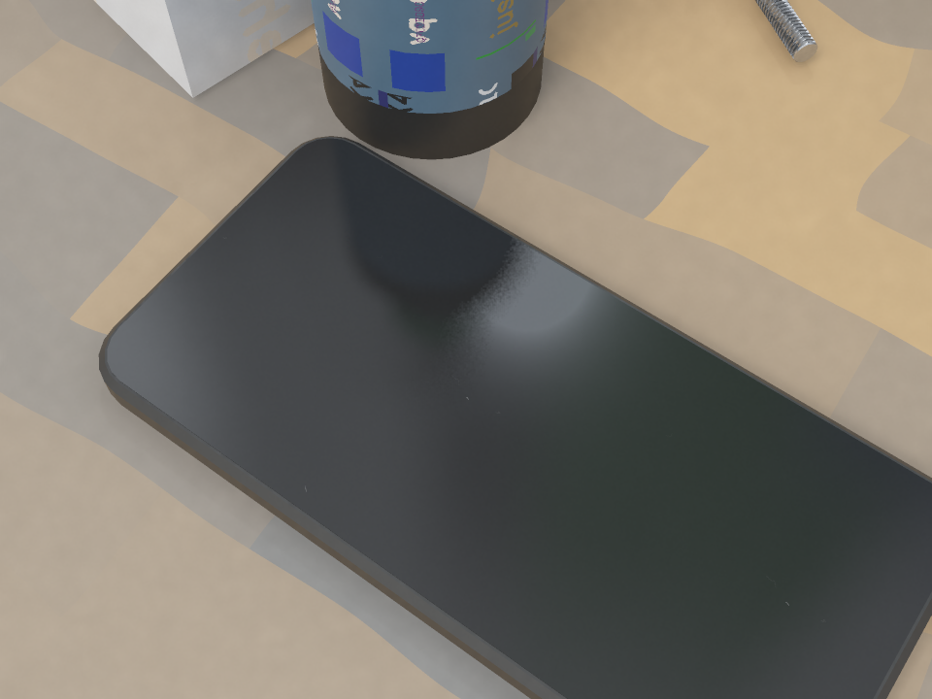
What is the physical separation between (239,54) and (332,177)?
0.143 ft

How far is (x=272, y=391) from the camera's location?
0.728 feet

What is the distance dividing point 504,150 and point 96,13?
0.103 metres

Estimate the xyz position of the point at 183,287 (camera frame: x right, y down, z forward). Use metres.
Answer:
(-0.055, -0.012, 0.233)

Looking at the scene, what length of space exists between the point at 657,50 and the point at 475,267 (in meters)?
0.078

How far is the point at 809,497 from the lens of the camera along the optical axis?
21.1 cm

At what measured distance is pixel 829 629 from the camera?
0.200m

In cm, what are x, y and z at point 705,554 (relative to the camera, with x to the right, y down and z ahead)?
(4.1, 3.5, 20.6)

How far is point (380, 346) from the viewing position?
22.7 cm

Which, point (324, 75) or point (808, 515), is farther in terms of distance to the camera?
point (324, 75)

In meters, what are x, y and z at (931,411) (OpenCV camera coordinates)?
(0.089, 0.012, 0.229)

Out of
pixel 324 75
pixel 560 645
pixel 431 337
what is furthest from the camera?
pixel 324 75

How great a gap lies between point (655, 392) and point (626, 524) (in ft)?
0.088

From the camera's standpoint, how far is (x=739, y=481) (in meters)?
0.213

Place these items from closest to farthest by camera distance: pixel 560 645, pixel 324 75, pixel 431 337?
1. pixel 560 645
2. pixel 431 337
3. pixel 324 75

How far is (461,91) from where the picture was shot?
24.2 cm

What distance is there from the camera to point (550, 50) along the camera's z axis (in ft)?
0.901

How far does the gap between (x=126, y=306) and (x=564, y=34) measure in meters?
0.117

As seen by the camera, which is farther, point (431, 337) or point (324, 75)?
point (324, 75)

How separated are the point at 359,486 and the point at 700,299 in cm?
8.0

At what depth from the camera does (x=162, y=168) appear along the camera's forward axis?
0.258 meters

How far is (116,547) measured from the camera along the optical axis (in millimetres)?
215

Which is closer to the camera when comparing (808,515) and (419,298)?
(808,515)
